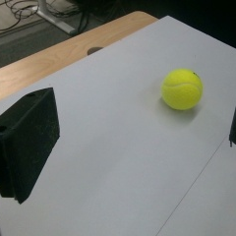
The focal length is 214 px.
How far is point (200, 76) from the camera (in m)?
0.437
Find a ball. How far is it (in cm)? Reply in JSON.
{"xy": [181, 88], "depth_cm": 32.1}
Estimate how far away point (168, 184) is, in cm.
27.8
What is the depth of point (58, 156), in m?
0.284
